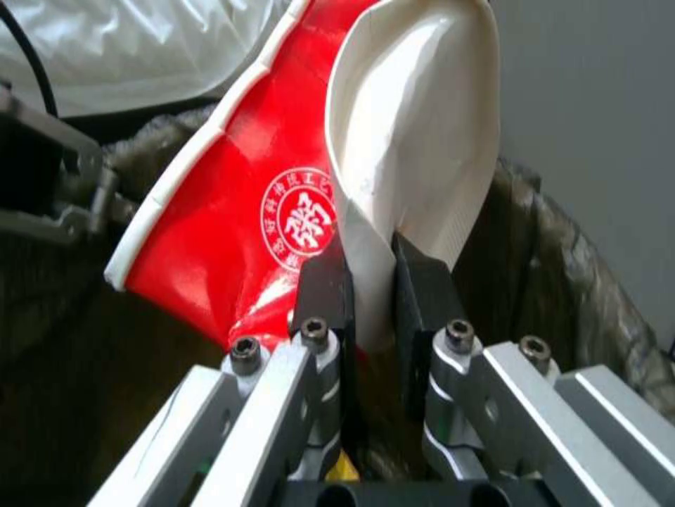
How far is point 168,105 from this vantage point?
0.668 meters

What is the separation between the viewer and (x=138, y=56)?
0.602 metres

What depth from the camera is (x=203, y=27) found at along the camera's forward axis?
0.655 meters

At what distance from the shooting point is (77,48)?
0.540m

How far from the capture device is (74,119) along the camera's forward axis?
1.877 feet

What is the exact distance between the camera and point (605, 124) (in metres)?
0.791

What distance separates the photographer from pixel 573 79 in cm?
81.1

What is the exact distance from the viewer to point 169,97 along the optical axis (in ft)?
2.197

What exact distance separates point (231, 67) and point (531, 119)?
29.51 inches

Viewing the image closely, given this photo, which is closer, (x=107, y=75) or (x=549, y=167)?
(x=107, y=75)

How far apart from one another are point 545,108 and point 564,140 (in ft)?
0.250

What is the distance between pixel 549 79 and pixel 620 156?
8.29 inches

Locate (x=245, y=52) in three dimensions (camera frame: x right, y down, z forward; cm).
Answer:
(-20.1, -32.5, 73.7)

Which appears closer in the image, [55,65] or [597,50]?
[55,65]

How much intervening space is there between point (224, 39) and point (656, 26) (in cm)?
89.2

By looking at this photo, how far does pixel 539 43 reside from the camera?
838mm

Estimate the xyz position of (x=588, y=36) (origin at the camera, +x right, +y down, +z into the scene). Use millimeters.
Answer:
(577, -373, 778)

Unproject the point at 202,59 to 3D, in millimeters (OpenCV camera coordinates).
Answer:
(-267, -284, 667)

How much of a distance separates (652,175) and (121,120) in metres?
1.120

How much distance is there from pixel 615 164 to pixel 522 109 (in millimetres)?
232
